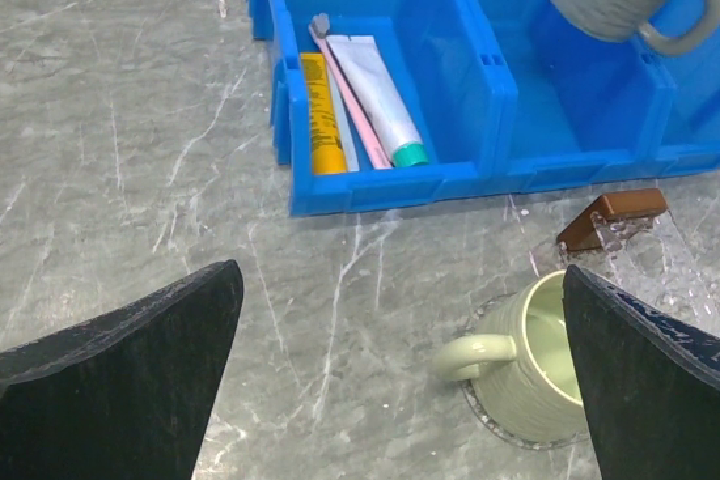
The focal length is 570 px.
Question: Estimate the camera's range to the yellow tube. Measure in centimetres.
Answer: 43 centimeters.

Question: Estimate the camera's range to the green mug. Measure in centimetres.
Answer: 34 centimeters.

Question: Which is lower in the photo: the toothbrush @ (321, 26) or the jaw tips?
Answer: The jaw tips.

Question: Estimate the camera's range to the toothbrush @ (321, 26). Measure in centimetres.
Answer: 51 centimeters.

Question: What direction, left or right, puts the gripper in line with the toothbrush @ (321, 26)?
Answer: Left.

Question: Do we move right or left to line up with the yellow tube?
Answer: Left.

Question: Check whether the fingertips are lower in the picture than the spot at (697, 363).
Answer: No.

